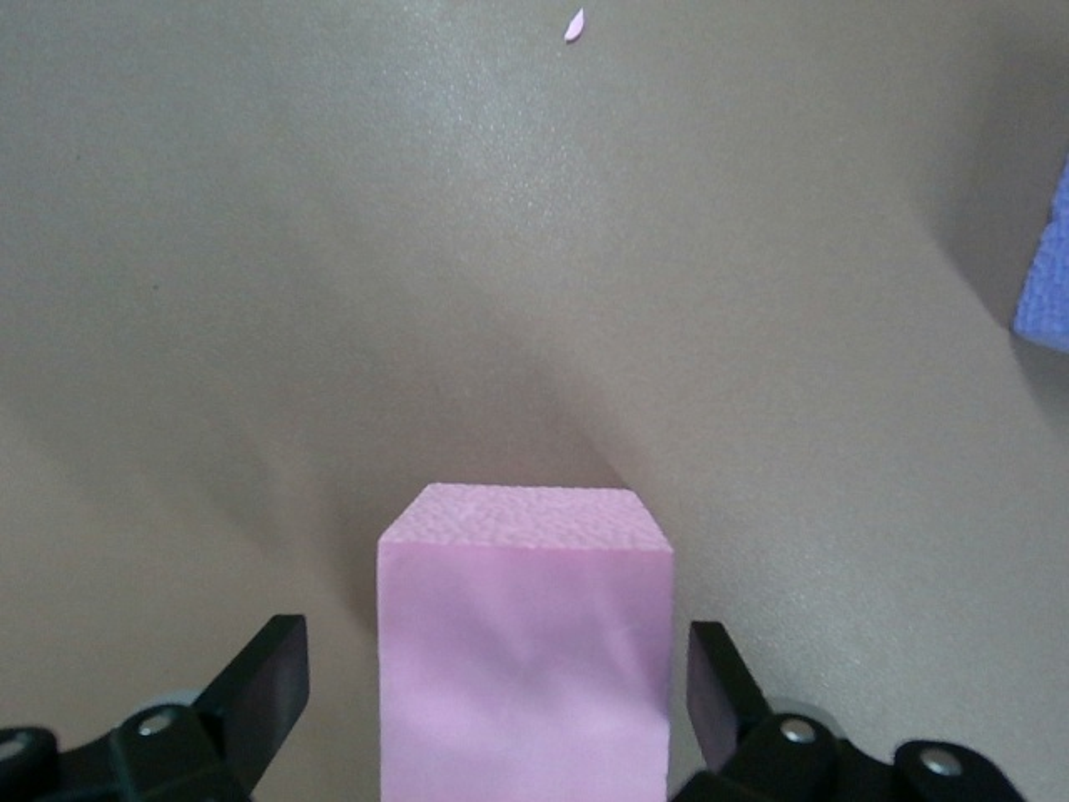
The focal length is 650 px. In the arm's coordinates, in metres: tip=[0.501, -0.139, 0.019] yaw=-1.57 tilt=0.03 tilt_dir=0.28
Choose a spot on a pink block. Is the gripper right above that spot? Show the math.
Pink block: pixel (520, 654)
Going straight down, the gripper lands at: (499, 653)
Offset right in the image ≈ 0.007 m
Offset up in the image ≈ 0.015 m
Image right, in the arm's axes = (cos(yaw), sin(yaw)) = (cos(-1.57), sin(-1.57)) = (0.001, -1.000)
Image up, in the arm's axes = (-sin(yaw), cos(yaw)) = (1.000, 0.001)
Move = offset right * image right + offset up * image up = 0.007 * (0.001, -1.000) + 0.015 * (1.000, 0.001) = (0.015, -0.007) m
Goal = tip + move = (0.501, -0.139) + (0.015, -0.007) = (0.516, -0.146) m
Distance to move = sqrt(0.015^2 + (-0.007)^2) = 0.017 m
Lined up (within 0.02 m)? 0.017 < 0.02, so yes
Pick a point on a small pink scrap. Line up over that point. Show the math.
Small pink scrap: pixel (573, 27)
Going straight down, the gripper lands at: (499, 653)
Offset right in the image ≈ 0.022 m
Offset up in the image ≈ 0.166 m
Image right, in the arm's axes = (cos(yaw), sin(yaw)) = (cos(-1.57), sin(-1.57)) = (0.001, -1.000)
Image up, in the arm's axes = (-sin(yaw), cos(yaw)) = (1.000, 0.001)
Move = offset right * image right + offset up * image up = 0.022 * (0.001, -1.000) + 0.166 * (1.000, 0.001) = (0.166, -0.022) m
Goal = tip + move = (0.501, -0.139) + (0.166, -0.022) = (0.667, -0.161) m
Distance to move = sqrt(0.166^2 + (-0.022)^2) = 0.167 m
Lined up before moving (within 0.02 m)? 0.167 >= 0.02, so no
